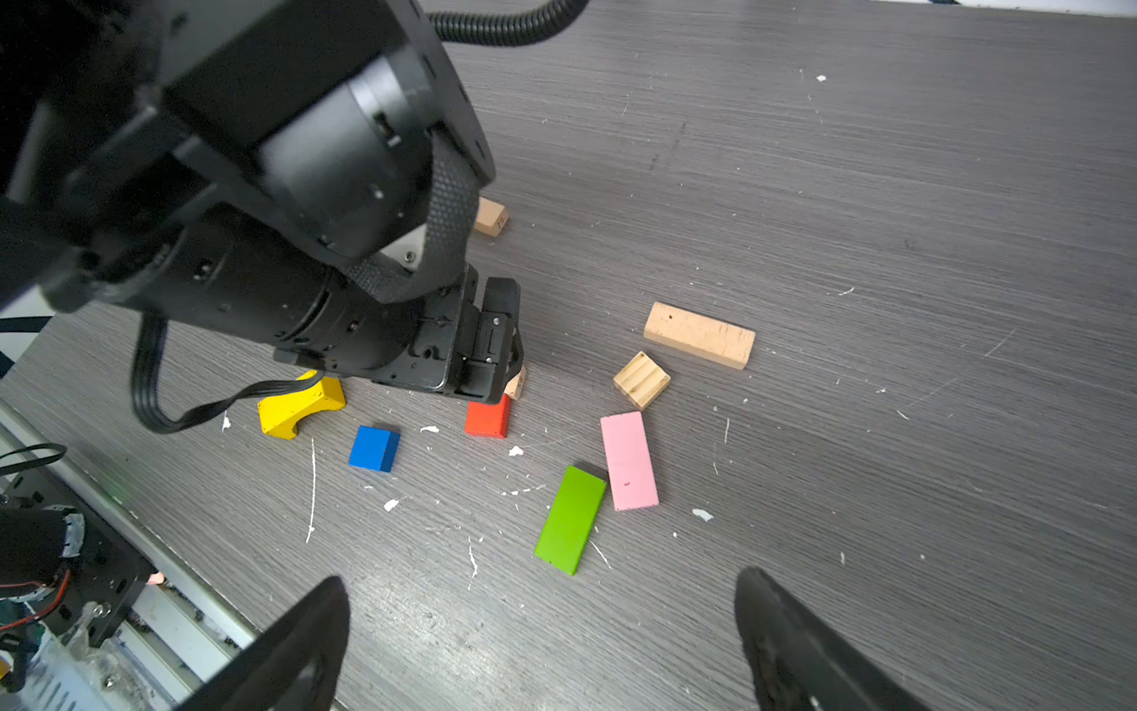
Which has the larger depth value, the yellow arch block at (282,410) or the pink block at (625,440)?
yellow arch block
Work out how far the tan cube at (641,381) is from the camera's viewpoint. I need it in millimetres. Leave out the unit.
288
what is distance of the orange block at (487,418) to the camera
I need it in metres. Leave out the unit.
0.301
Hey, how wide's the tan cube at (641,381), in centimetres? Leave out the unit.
3.0
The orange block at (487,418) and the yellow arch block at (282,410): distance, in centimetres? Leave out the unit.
17.1
